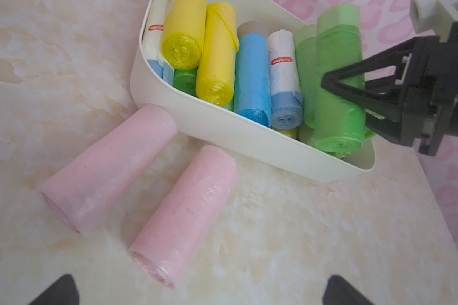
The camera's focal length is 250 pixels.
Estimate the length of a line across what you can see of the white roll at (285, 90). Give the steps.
Real size ≈ 14.6 cm
Edges: (283, 29), (287, 129)
Size in the image = √((287 - 283)² + (129 - 29)²) = 100 px
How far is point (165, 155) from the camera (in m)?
0.295
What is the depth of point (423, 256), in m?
0.462
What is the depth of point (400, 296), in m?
0.387
